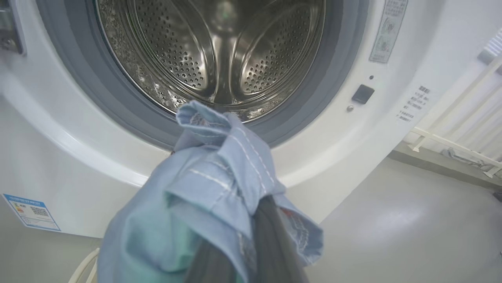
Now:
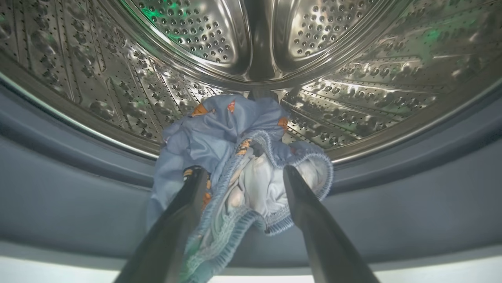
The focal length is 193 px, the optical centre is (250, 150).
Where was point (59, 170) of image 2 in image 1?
[116, 81]
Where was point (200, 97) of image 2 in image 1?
[177, 103]
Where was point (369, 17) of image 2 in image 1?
[287, 75]
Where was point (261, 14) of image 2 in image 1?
[225, 62]
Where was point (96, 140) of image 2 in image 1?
[128, 81]
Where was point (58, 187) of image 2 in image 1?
[115, 85]
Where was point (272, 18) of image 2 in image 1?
[231, 66]
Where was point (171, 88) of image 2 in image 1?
[159, 93]
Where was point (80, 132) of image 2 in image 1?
[124, 75]
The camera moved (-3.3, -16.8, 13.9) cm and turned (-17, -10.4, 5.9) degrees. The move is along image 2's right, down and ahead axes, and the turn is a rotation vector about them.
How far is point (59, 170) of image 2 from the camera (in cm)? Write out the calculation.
Match in image 1: (116, 81)
Lens distortion: too large to triangulate
Depth ≈ 11.4 cm
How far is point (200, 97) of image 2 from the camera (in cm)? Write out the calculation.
Match in image 1: (177, 103)
Lens distortion: small
With the camera's turn undone = (177, 103) rotated by (17, 10.4, -5.9) degrees = (201, 47)
Shift in y = 47 - 97 = -50 px
Pixels from centre = 47 - 150 = -103 px
Depth = (focal length · move down - pixels from centre · move ahead) / shift = (193 · (-16.8) - (-103) · 13.9) / (-50) = (-3242.4 - (-1431.7)) / (-50) = -1810.7 / (-50) = 36.2 cm
